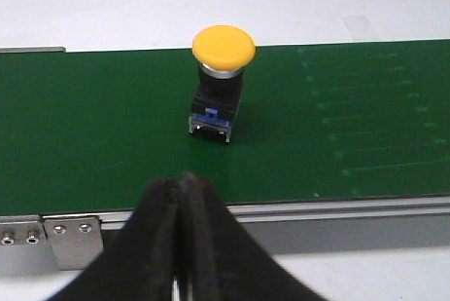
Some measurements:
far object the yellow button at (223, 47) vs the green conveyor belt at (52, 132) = green conveyor belt
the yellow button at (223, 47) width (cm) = 4
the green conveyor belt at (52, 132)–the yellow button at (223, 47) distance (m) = 0.14
